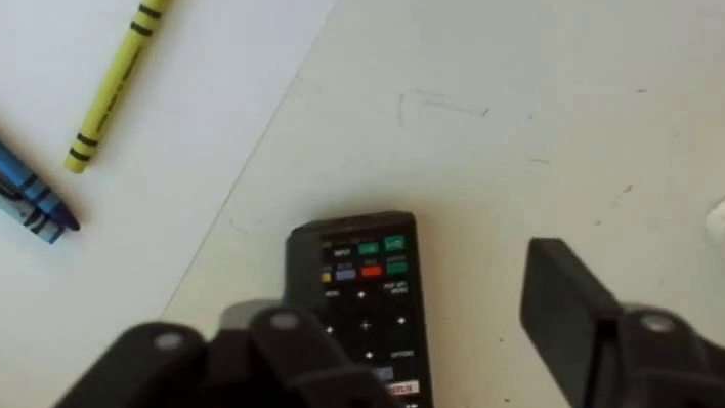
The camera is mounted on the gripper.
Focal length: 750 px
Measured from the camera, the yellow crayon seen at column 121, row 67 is 250 mm away.
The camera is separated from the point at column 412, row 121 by 276 mm.
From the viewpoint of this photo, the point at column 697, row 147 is 291 mm away.
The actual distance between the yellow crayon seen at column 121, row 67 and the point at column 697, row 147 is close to 210 mm.
